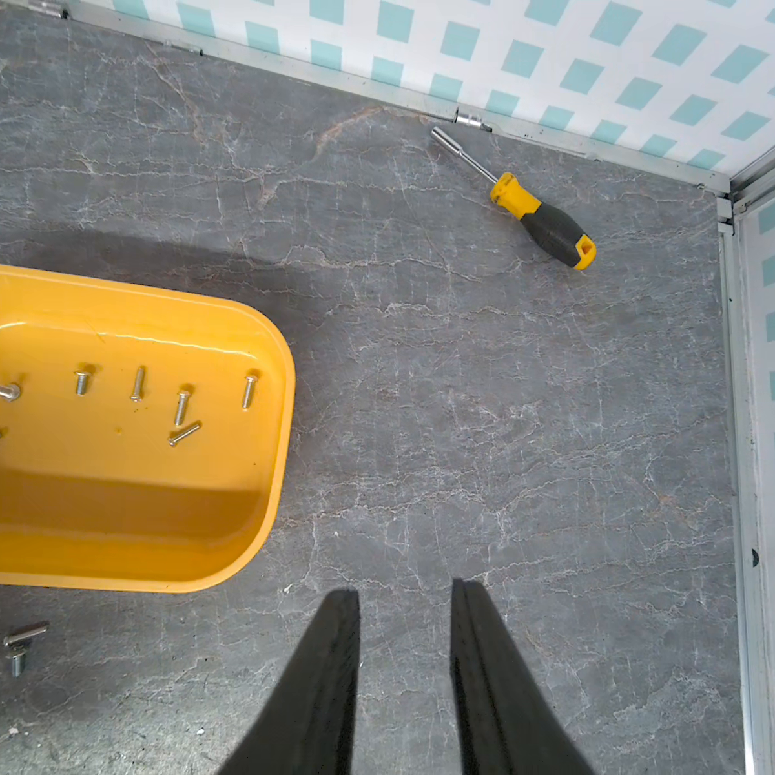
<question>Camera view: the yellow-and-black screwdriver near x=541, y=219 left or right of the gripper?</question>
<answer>Right</answer>
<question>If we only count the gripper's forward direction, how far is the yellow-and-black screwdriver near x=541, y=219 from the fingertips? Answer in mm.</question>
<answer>350mm</answer>
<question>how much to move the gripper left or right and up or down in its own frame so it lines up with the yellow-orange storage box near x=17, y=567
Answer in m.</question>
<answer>0.219m left, 0.110m down</answer>
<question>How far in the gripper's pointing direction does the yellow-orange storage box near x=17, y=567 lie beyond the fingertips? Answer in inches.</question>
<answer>4.2in</answer>
